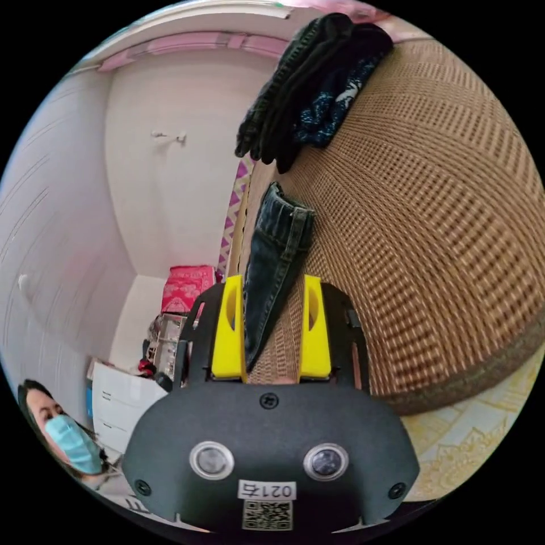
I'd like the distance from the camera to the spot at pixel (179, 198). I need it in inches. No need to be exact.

Roughly 74 in

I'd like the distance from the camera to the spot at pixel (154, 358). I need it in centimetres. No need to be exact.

Roughly 212 cm

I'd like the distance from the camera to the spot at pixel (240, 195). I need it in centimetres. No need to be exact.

Roughly 190 cm

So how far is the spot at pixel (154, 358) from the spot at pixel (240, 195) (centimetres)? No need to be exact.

Roughly 296 cm

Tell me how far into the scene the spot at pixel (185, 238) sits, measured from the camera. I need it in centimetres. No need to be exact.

Roughly 243 cm

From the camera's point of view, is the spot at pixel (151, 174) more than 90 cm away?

Yes

